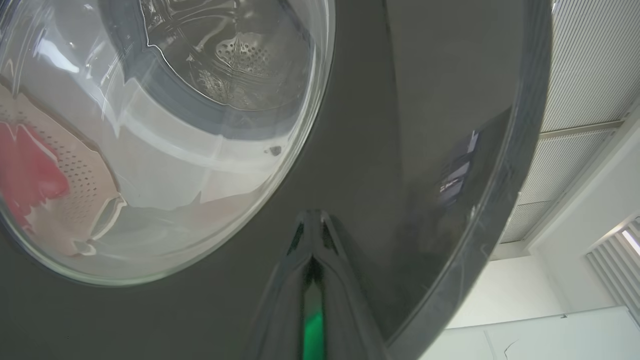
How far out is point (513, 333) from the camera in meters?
1.31
